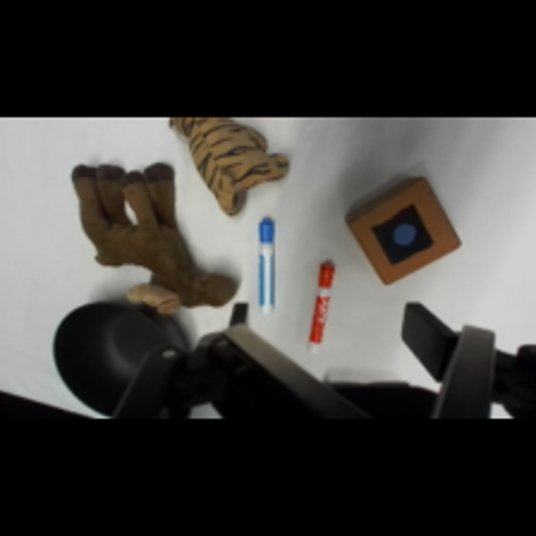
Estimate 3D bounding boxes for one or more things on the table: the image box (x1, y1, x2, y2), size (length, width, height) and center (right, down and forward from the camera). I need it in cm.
- brown plush animal: [170, 117, 290, 215], [11.9, 7.7, 7.7], [-4.2, -12.8, 30.7] cm
- brown plush animal: [72, 165, 237, 313], [22.2, 12.9, 5.8], [-14.7, -3.6, 35.7] cm
- red marker: [309, 261, 335, 354], [12.0, 2.0, 1.9], [6.9, 5.1, 37.1] cm

